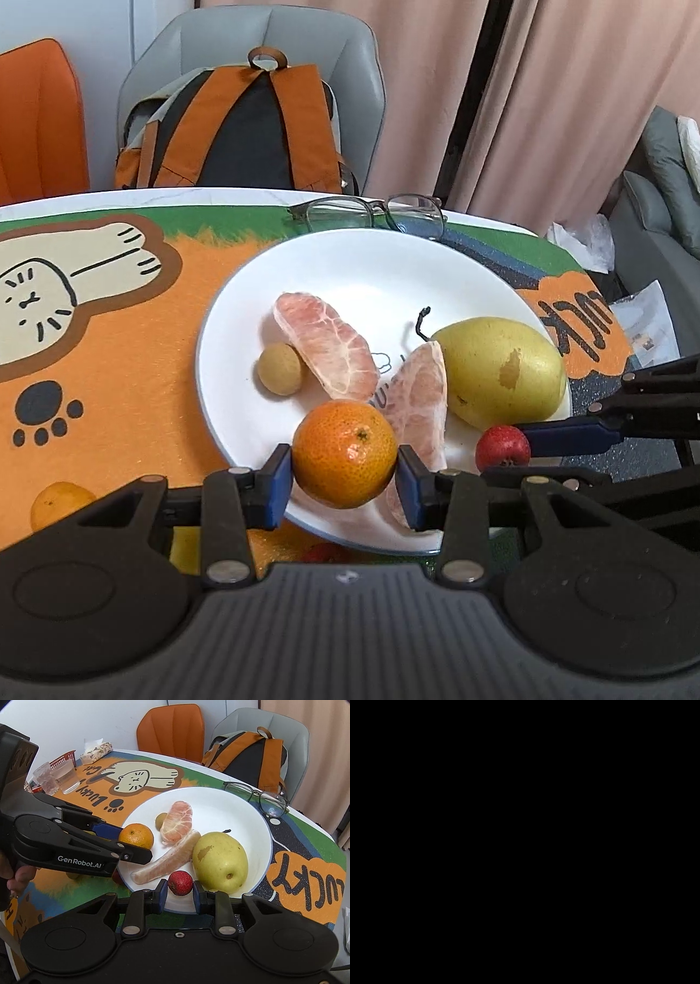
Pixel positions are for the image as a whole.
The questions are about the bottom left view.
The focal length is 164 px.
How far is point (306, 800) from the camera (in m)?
1.081
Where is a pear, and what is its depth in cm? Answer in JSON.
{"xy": [219, 859], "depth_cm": 14.5}
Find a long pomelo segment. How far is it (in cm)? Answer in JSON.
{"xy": [166, 861], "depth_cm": 18.0}
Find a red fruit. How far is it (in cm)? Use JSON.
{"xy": [180, 883], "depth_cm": 14.1}
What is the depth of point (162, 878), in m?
0.192
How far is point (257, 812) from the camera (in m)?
0.212
